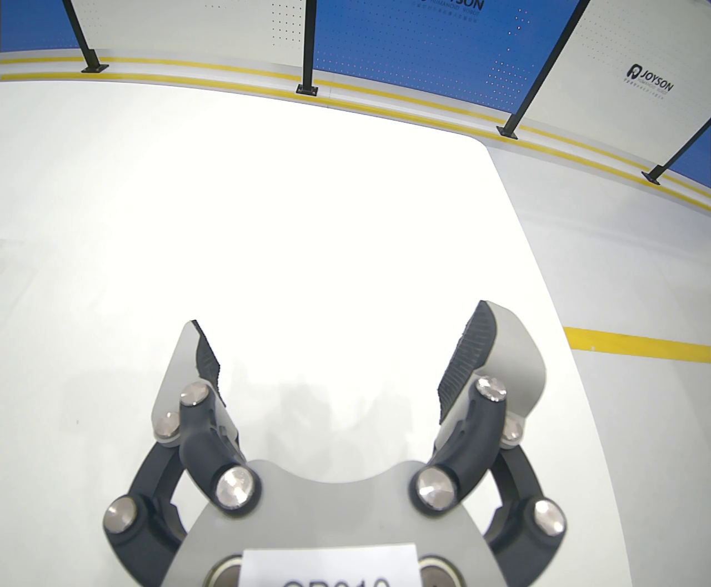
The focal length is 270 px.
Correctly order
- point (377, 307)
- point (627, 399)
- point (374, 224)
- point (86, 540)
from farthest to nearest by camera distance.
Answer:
point (627, 399)
point (374, 224)
point (377, 307)
point (86, 540)

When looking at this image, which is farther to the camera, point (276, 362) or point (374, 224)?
point (374, 224)

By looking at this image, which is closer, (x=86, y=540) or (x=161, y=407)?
(x=161, y=407)

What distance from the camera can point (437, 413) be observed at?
200mm

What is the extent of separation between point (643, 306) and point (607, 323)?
0.341 meters

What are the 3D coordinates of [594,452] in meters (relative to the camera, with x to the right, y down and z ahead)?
(0.192, 0.136, 0.198)

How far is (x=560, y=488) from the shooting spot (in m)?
0.180

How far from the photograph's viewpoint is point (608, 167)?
2065mm

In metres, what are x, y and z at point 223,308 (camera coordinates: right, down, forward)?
(-0.106, 0.022, 0.220)

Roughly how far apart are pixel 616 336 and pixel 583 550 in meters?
1.430

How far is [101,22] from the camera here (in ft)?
3.685

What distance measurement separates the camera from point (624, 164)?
7.101ft

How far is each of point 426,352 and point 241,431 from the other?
5.90 inches

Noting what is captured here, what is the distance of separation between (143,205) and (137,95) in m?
0.242

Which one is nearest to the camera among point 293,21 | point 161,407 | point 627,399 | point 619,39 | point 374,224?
point 161,407

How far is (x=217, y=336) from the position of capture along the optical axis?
206 mm

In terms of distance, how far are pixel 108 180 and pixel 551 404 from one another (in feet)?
1.581

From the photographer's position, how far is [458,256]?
29.6 centimetres

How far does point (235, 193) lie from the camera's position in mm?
297

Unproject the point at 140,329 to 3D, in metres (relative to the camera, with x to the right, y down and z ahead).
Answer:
(-0.161, 0.037, 0.199)

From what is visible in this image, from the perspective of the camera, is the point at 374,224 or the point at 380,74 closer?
the point at 374,224

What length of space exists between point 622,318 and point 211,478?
68.31 inches

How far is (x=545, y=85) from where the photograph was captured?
5.742ft
